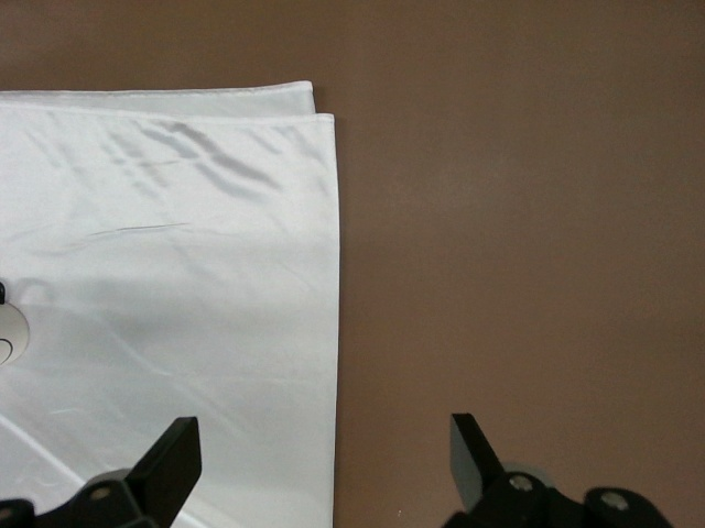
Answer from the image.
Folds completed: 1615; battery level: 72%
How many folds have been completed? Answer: 1615 folds have been completed.
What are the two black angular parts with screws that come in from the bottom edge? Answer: The gripper's fingers
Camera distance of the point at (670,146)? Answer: approx. 51.7 centimeters
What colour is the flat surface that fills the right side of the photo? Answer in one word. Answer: Brown
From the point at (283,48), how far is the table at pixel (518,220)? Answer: approx. 35.8 centimeters
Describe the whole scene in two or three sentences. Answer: A folded white cloth with a slight sheen and some creases lies on a plain brown surface, covering much of the left side of the view. Two black gripper fingers reach in from the bottom edge, one over the cloth and one over the bare surface. Part of a rounded white object with a black mark shows at the left edge.
